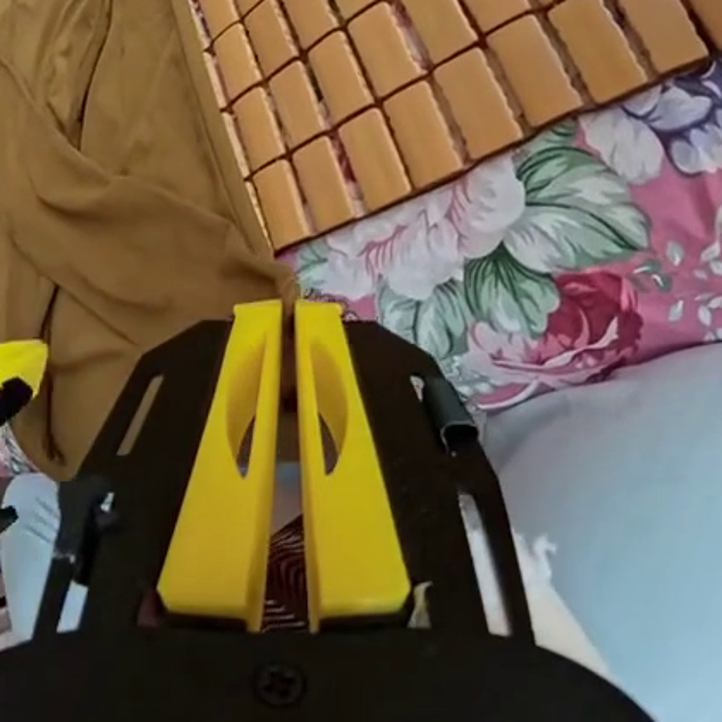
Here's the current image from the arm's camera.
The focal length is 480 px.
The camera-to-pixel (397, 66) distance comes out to 0.176 meters.
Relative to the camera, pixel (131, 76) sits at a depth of 0.238 meters.
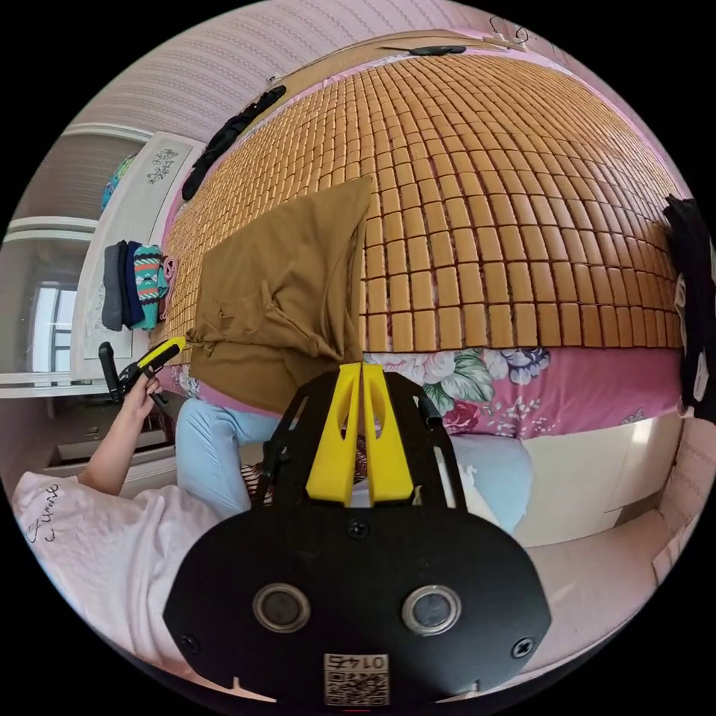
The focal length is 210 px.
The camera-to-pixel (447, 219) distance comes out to 0.186 meters.
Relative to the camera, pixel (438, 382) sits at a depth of 0.204 meters.
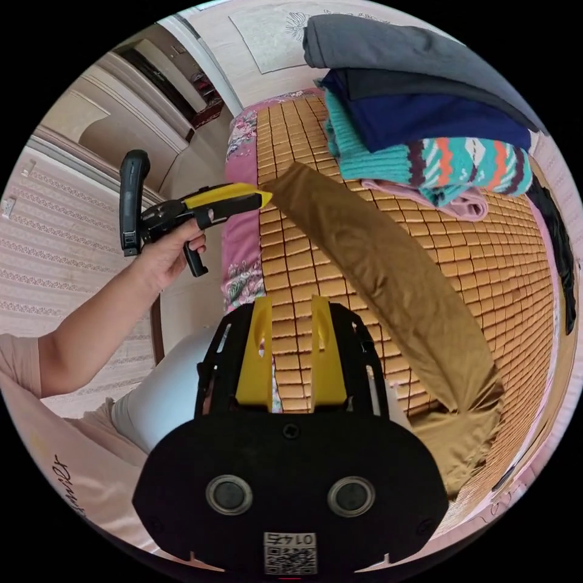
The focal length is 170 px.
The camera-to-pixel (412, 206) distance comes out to 0.239 meters.
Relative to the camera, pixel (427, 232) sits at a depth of 0.229 meters.
